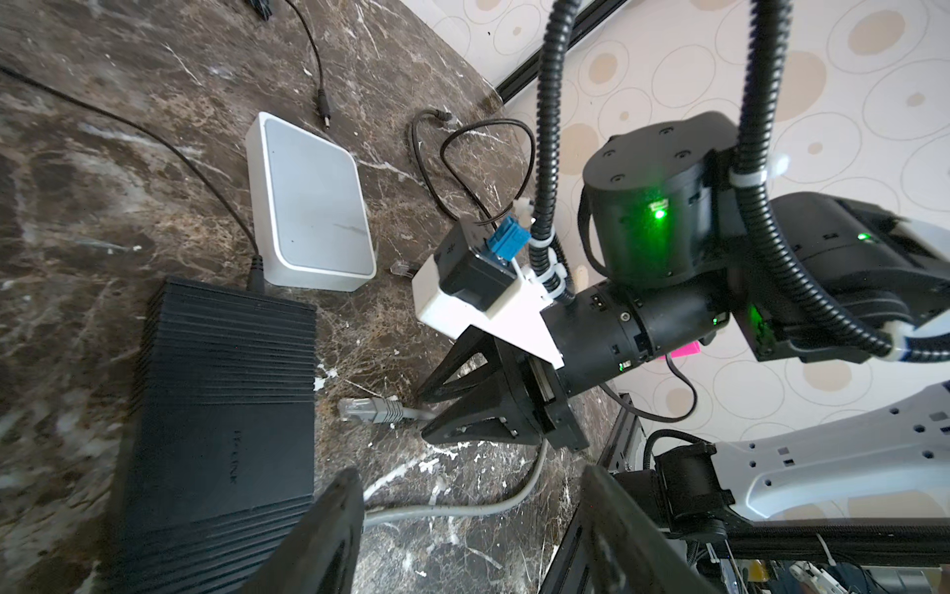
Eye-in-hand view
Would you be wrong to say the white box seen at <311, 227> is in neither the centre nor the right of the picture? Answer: No
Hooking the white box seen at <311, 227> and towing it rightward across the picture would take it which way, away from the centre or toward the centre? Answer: Toward the centre
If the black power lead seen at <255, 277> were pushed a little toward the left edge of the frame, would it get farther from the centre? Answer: Yes
